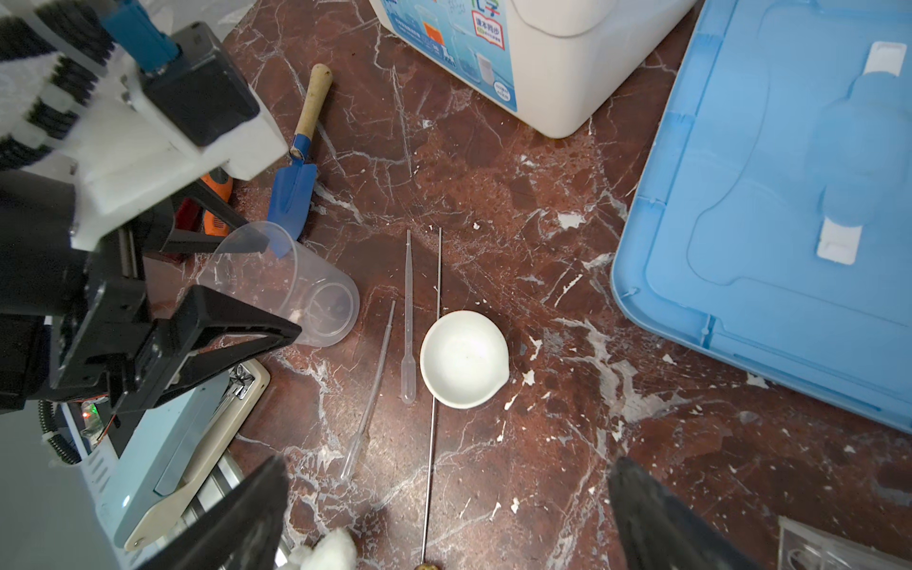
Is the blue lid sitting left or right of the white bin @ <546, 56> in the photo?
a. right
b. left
a
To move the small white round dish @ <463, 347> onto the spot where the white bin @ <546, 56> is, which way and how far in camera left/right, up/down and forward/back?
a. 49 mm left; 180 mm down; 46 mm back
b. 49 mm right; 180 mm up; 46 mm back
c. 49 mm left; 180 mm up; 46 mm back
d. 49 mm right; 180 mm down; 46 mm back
b
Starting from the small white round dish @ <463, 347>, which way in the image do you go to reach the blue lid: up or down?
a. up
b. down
a
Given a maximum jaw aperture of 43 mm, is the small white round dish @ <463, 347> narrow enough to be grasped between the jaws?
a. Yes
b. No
b
